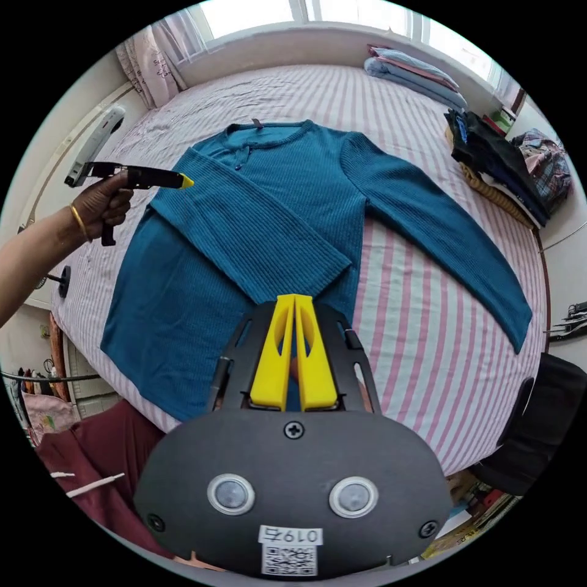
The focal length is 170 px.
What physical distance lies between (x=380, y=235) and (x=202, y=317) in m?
0.304

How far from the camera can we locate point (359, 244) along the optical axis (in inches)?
8.86

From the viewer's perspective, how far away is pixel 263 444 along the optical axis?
1.57 inches

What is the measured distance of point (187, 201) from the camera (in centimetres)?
28.0

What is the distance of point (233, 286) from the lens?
0.801 feet

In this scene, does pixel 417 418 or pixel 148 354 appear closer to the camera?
pixel 417 418

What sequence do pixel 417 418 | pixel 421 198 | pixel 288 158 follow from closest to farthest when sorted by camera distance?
pixel 417 418 < pixel 421 198 < pixel 288 158

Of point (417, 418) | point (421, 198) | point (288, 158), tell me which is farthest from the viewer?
point (288, 158)

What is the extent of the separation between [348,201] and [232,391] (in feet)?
0.920

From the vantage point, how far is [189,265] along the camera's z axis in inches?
10.07

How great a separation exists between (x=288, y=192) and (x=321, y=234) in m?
0.101

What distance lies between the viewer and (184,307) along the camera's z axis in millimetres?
251

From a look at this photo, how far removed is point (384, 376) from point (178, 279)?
0.360 metres

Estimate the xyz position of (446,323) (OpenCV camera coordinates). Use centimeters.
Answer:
(23.0, 3.8, 20.0)

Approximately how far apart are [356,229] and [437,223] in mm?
163

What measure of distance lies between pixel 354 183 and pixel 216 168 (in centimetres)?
29.1

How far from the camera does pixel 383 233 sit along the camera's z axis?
23.5 cm

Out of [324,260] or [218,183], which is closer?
[324,260]

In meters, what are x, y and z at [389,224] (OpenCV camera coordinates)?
(0.150, -0.116, 0.233)

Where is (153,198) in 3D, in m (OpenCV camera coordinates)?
(-0.364, -0.257, 0.306)

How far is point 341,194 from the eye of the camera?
245 mm

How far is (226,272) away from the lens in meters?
0.243

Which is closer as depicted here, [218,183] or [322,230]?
[322,230]
